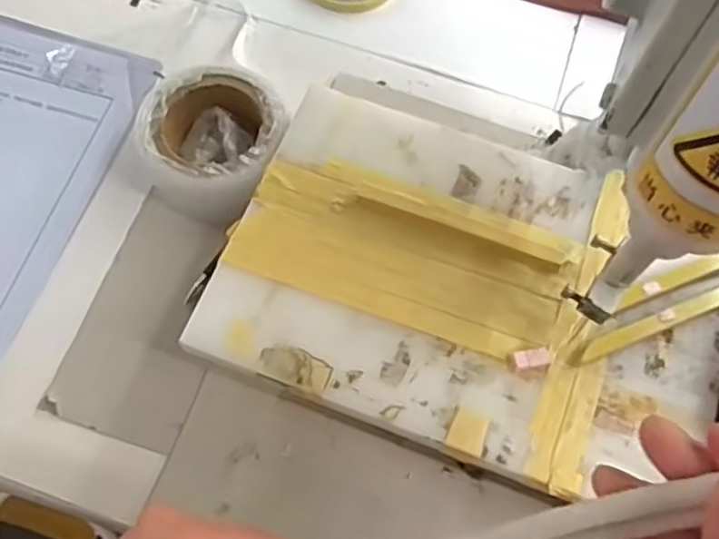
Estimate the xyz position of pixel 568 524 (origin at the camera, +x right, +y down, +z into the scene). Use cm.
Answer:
(7.1, 8.7, 24.5)

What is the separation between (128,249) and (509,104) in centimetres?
30.8

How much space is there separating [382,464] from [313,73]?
0.298 metres

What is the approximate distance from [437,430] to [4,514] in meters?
0.563

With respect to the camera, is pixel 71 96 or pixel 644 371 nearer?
pixel 644 371

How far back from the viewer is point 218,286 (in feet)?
1.391

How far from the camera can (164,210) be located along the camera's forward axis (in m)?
0.507

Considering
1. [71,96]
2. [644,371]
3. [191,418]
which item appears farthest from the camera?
[71,96]

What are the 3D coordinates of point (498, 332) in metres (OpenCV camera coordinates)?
(0.081, 0.037, 0.418)

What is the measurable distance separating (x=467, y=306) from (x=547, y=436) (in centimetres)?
8.5

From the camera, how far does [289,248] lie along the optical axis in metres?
0.433

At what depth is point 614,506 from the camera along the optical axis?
0.236 metres

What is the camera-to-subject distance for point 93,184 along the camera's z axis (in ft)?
1.695

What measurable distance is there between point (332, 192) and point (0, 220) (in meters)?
0.241

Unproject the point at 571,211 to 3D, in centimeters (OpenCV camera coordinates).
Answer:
(13.4, -3.6, 45.1)

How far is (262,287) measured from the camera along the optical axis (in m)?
0.425

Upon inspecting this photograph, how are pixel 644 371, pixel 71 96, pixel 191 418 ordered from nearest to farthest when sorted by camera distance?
pixel 644 371 → pixel 191 418 → pixel 71 96

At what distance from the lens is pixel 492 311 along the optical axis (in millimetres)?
422

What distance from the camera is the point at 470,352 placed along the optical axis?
1.354 feet

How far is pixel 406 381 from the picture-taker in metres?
0.405

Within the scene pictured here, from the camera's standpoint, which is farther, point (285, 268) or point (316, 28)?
point (316, 28)

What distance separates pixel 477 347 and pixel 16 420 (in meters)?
0.288

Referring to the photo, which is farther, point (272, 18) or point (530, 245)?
point (272, 18)
